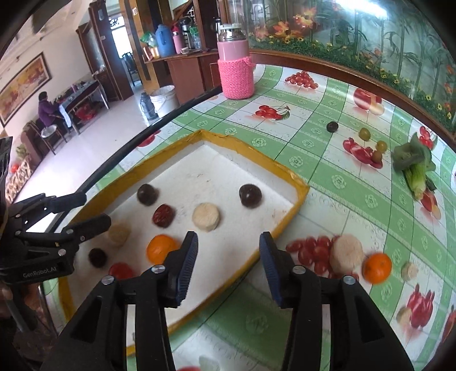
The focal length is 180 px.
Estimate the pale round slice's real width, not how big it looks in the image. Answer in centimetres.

3.1 centimetres

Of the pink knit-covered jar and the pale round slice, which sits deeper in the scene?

the pink knit-covered jar

